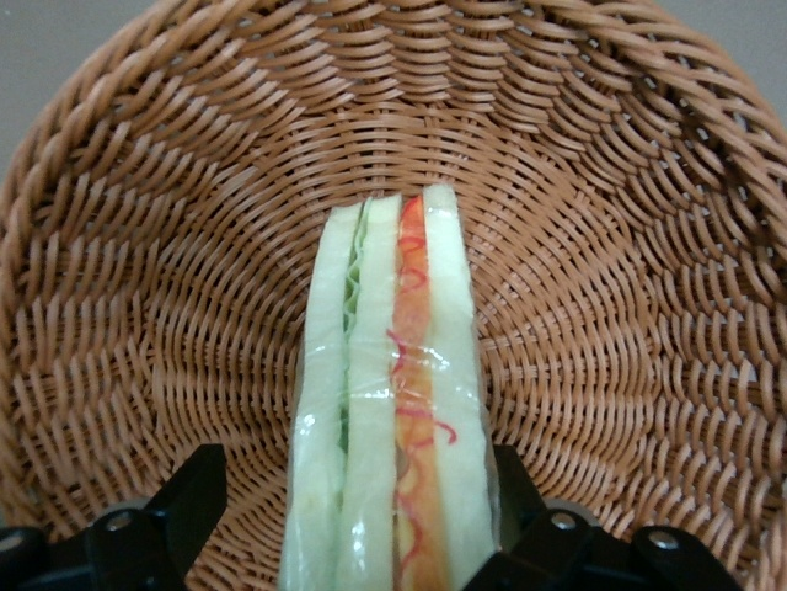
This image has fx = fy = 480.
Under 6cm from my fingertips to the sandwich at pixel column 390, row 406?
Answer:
Yes
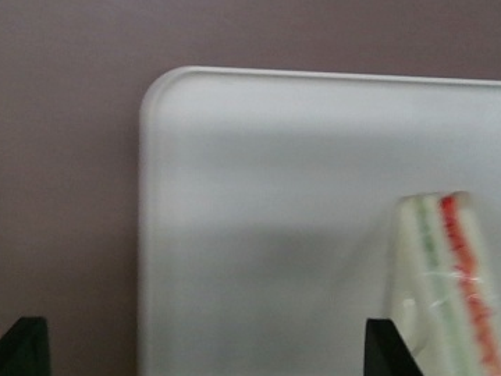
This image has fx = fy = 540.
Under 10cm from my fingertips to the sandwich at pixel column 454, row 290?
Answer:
No
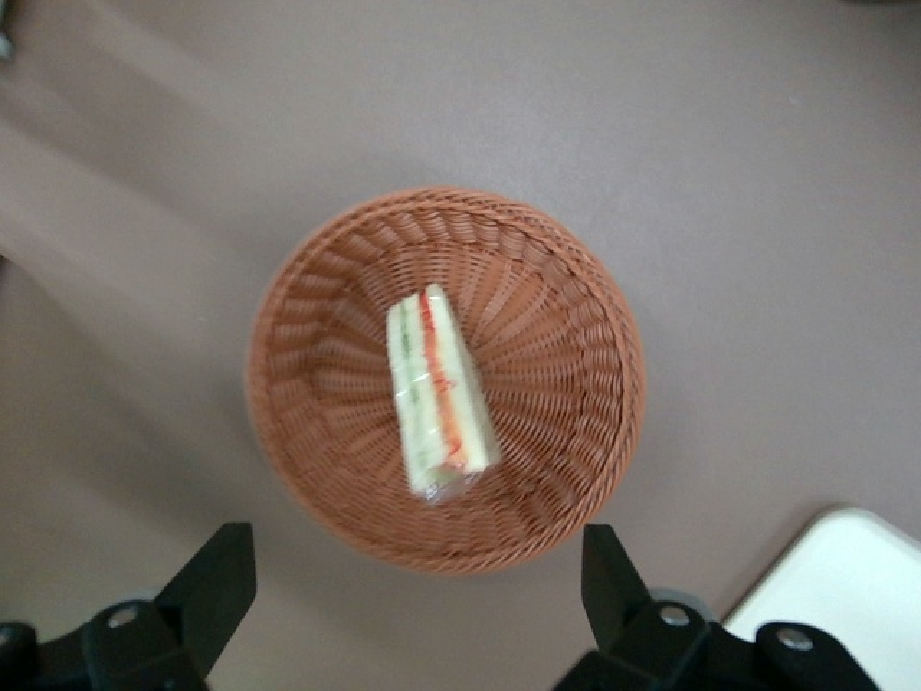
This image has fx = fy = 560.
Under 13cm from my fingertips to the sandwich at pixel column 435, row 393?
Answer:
No
